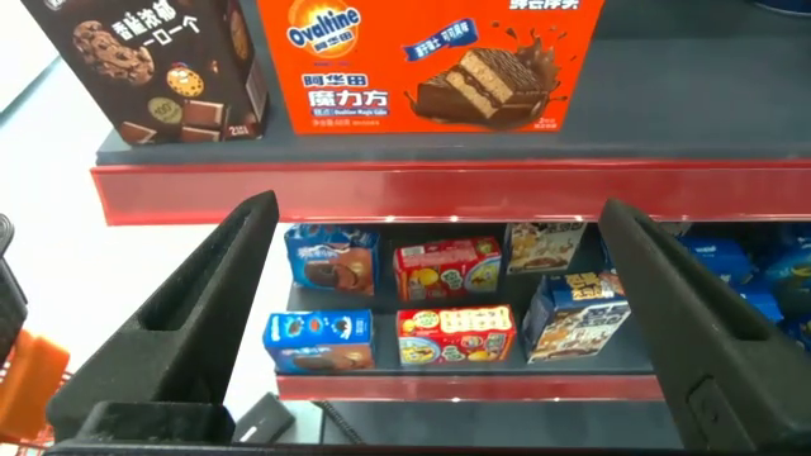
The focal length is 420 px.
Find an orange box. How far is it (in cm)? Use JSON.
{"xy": [431, 63], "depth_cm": 22.8}
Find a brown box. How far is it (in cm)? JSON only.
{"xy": [151, 63], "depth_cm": 22.4}
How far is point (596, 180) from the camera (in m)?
0.26
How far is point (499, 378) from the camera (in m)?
0.56
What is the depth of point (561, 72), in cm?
23.2
